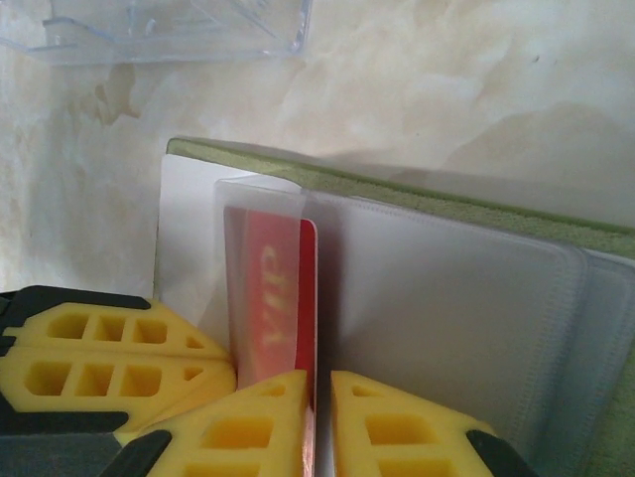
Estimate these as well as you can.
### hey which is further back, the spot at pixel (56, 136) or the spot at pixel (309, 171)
the spot at pixel (56, 136)

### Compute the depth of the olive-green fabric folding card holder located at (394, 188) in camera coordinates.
9.6 centimetres

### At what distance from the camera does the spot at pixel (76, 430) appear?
9.5 centimetres

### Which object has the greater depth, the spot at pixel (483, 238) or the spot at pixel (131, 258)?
the spot at pixel (131, 258)

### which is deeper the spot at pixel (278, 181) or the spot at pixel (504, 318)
the spot at pixel (278, 181)

